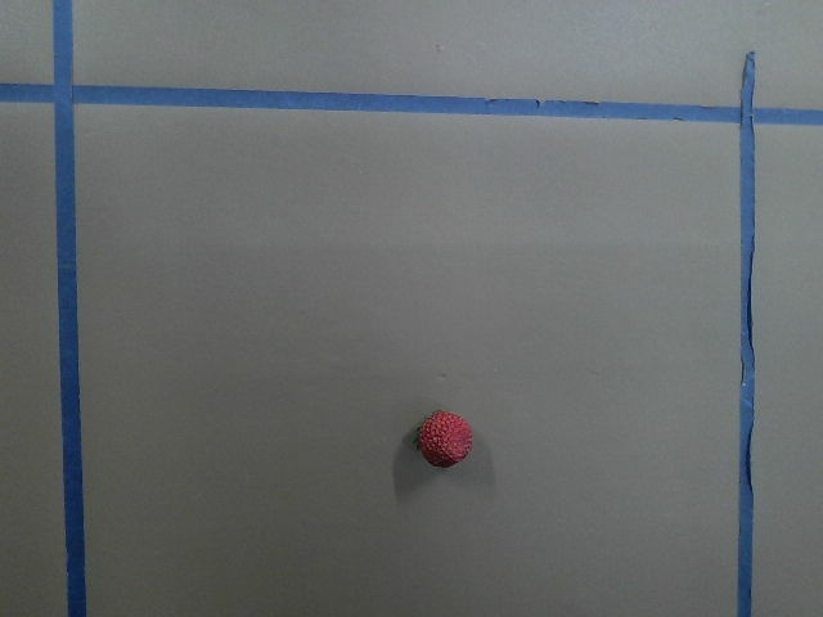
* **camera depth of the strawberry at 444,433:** 12.7 in
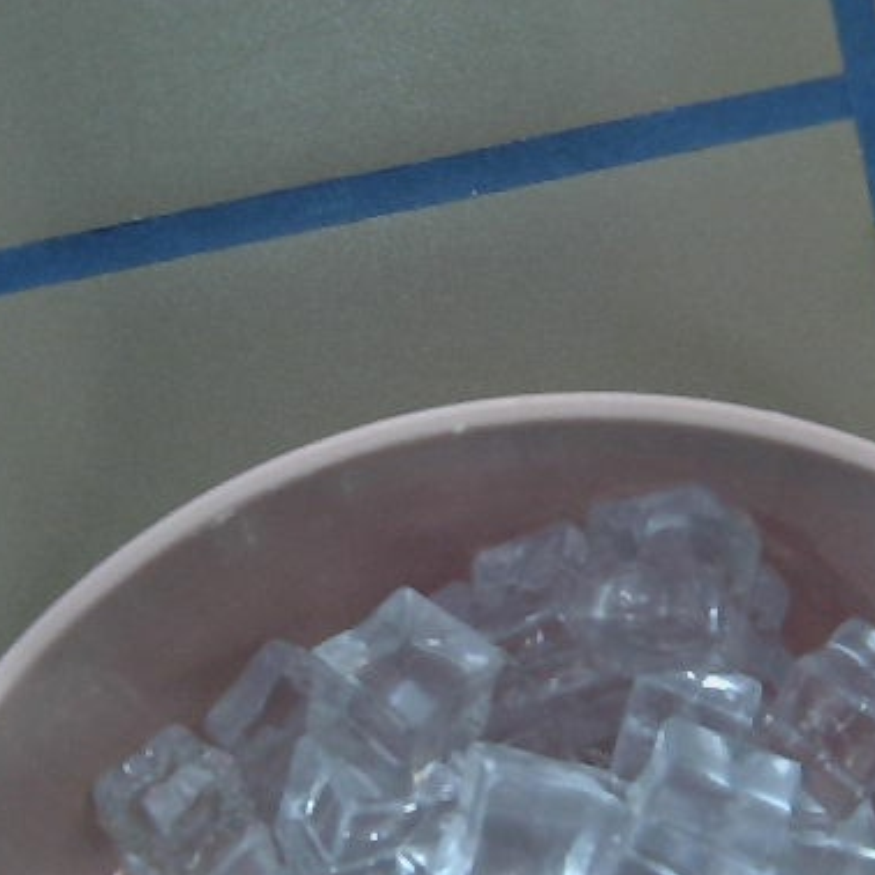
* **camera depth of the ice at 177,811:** 7.3 in
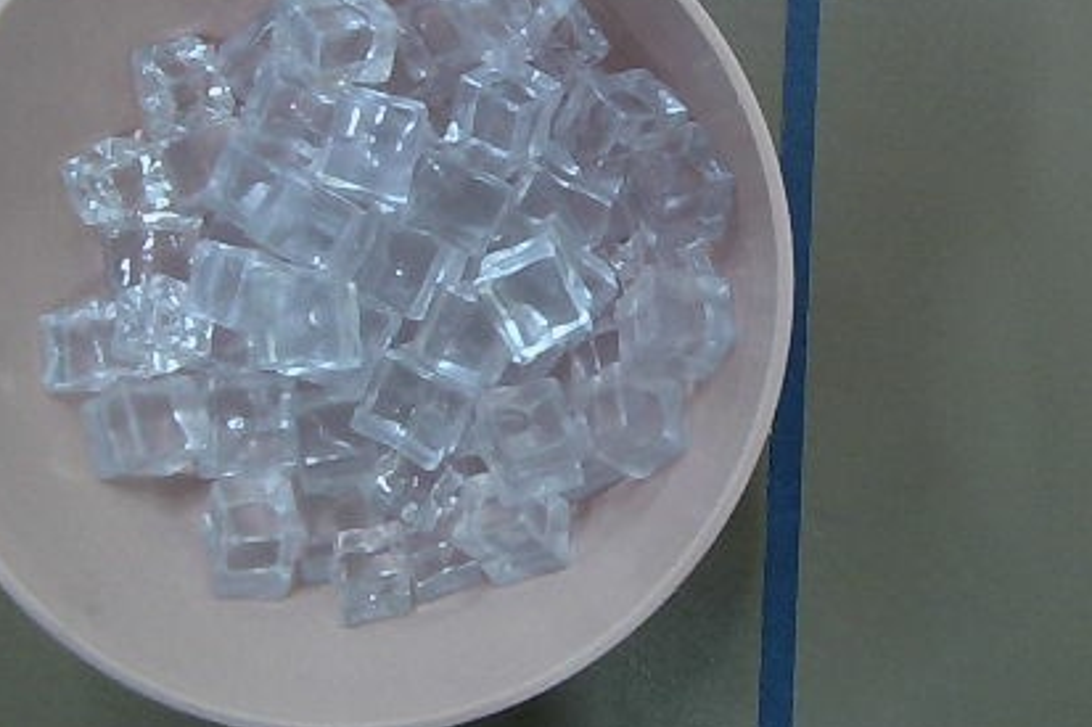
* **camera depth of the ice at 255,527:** 12.6 in
